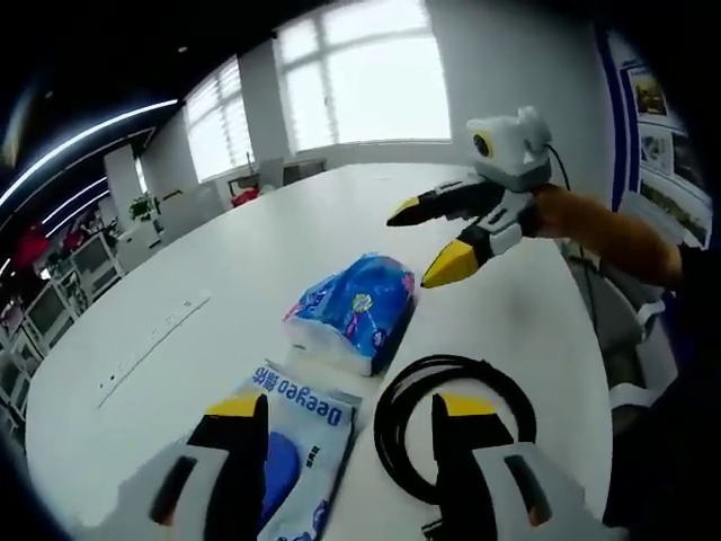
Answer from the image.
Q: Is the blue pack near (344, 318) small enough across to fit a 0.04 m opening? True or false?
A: false
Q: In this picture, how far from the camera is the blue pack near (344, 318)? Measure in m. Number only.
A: 0.213
